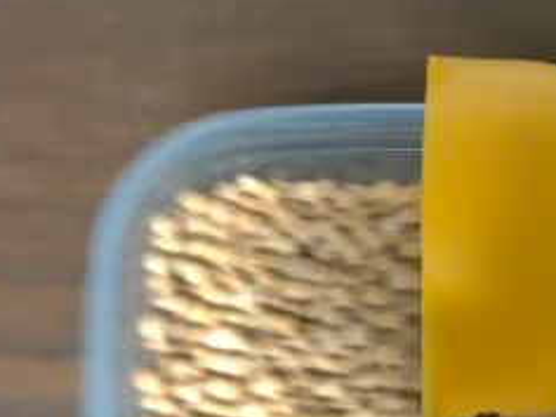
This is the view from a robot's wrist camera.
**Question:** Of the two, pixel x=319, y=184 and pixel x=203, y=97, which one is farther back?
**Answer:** pixel x=203, y=97

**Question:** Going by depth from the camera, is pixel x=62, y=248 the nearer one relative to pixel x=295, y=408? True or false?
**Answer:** False.

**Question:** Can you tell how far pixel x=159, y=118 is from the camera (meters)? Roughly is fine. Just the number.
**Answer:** 0.29

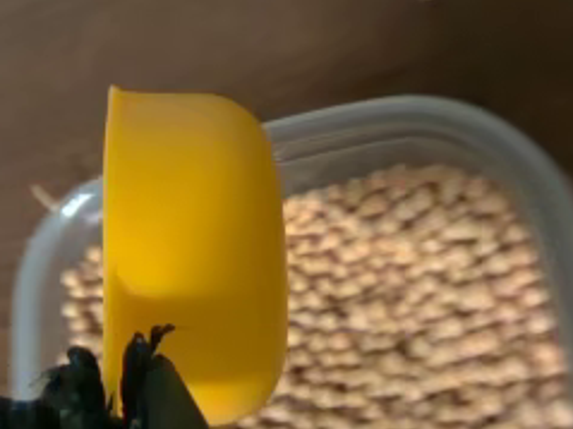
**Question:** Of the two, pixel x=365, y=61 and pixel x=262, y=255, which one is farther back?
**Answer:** pixel x=365, y=61

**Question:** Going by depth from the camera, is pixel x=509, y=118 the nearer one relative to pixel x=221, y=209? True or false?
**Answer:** False.

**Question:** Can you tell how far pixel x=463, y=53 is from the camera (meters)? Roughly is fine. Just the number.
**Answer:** 0.29

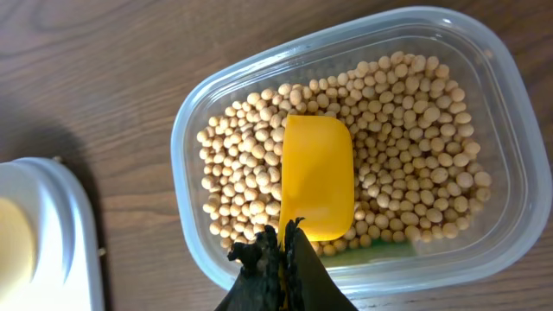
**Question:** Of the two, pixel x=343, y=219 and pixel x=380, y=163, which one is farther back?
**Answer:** pixel x=380, y=163

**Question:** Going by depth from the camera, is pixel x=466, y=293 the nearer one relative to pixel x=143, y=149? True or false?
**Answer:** True.

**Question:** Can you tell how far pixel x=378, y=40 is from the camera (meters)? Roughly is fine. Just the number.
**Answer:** 0.13

